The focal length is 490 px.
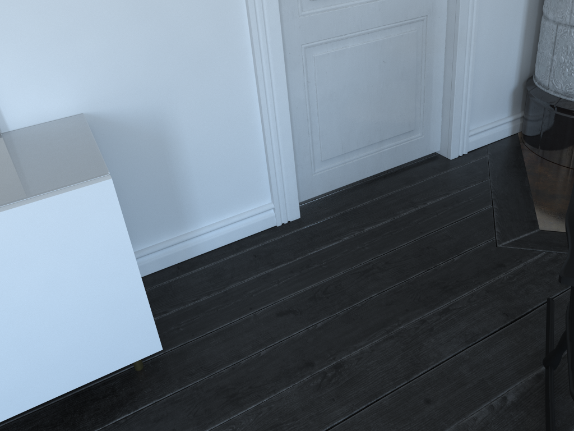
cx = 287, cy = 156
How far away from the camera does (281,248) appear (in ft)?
6.90

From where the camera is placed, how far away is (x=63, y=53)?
1600 mm

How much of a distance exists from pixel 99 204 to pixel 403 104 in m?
1.64

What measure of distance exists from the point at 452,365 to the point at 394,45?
4.56ft

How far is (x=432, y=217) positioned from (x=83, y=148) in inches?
324

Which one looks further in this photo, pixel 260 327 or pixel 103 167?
pixel 103 167

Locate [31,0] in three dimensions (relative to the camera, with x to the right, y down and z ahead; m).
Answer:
(-0.78, -0.47, 1.51)

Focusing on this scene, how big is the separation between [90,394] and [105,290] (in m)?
0.44

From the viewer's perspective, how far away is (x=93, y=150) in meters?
9.26

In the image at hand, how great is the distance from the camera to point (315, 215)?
2304 mm

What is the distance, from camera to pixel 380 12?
2.18 m

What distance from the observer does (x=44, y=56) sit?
5.18 ft

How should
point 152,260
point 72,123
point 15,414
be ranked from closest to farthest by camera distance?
1. point 15,414
2. point 152,260
3. point 72,123

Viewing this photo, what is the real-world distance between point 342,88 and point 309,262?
2.59 ft

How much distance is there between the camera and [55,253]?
4.10ft

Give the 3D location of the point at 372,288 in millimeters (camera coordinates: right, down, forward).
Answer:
(319, 491, 1843)

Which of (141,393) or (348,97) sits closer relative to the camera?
(141,393)

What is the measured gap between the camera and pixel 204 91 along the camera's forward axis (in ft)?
6.16

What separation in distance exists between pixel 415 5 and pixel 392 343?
147 cm

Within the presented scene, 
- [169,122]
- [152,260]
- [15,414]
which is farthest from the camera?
[152,260]

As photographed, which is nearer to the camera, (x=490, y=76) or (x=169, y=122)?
(x=169, y=122)

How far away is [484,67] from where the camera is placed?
8.35ft

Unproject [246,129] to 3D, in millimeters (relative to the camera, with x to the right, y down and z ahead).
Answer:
(-167, -109, 2023)
